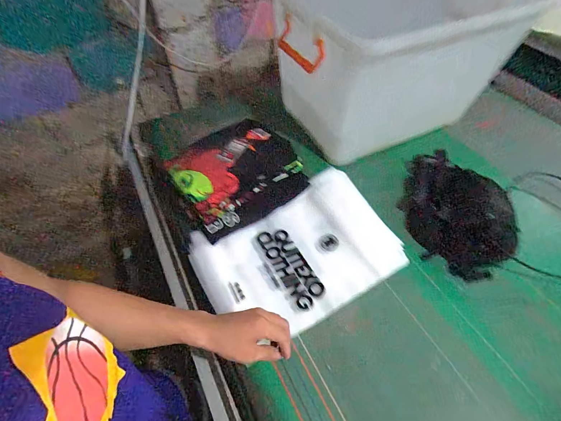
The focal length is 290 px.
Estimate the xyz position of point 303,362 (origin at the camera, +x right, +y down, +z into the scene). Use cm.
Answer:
(4.1, 27.6, 52.2)

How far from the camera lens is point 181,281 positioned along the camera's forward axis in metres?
0.613

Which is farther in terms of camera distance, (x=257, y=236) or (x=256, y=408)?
(x=257, y=236)

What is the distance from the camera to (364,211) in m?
0.660

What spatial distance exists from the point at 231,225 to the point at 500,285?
1.932 feet

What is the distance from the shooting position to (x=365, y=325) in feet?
1.853

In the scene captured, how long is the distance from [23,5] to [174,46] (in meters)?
0.716

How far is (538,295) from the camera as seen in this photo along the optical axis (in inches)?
22.91

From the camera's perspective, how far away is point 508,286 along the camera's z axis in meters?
0.600

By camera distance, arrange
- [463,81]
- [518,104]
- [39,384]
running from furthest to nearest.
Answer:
1. [518,104]
2. [463,81]
3. [39,384]

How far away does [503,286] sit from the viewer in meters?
0.602

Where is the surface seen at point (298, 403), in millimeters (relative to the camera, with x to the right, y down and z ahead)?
(30, 331, 491)

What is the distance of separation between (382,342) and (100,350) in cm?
47.4

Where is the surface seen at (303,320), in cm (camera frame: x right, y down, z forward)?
(4.2, 20.3, 53.1)

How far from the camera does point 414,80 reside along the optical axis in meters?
0.746

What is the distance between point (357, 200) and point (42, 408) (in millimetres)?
607

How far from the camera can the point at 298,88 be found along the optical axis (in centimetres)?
81.4

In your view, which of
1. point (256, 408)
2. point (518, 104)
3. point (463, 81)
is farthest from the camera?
point (518, 104)

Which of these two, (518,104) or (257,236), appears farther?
(518,104)

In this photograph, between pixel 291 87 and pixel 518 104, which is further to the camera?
pixel 518 104

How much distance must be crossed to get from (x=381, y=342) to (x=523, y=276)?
33.9 cm

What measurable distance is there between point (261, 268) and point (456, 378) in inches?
16.02

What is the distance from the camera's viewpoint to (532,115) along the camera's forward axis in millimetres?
891
